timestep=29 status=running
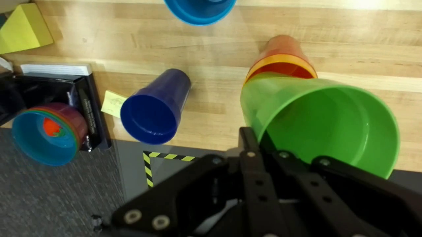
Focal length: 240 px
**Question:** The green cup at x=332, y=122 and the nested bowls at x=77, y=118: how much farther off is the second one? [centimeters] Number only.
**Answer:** 26.0

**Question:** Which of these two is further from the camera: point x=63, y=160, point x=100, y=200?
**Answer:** point x=100, y=200

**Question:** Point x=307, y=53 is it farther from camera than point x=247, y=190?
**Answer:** yes

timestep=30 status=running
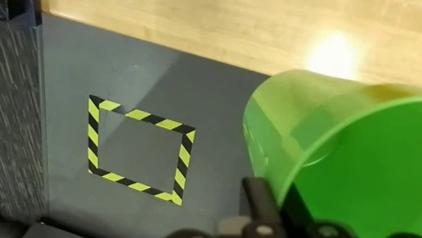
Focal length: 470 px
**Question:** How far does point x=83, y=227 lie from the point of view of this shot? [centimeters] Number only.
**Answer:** 247.2

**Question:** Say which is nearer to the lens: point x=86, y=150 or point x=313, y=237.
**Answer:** point x=313, y=237

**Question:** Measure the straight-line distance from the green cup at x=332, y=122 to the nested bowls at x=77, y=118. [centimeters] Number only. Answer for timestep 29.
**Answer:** 44.9

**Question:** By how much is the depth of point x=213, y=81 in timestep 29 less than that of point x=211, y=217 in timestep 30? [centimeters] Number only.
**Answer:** 166.8

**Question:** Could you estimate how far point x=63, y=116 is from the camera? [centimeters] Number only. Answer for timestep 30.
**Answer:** 206.3

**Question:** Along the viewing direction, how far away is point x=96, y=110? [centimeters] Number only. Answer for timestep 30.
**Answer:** 199.1

